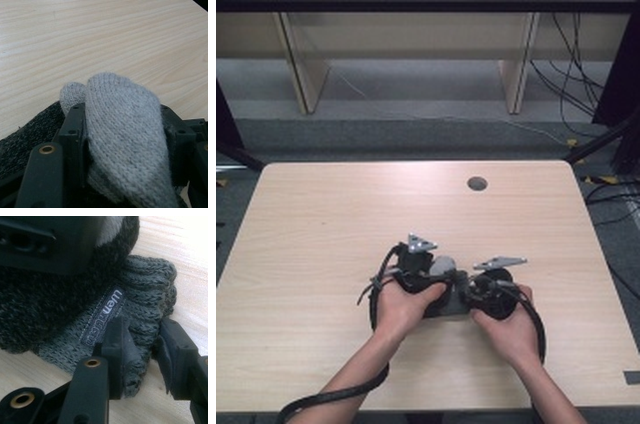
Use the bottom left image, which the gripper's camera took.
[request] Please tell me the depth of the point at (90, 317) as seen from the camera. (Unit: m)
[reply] 0.101
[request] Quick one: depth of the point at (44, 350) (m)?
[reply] 0.109
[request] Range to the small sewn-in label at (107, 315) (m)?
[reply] 0.102
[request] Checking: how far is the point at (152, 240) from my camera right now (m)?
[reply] 0.162
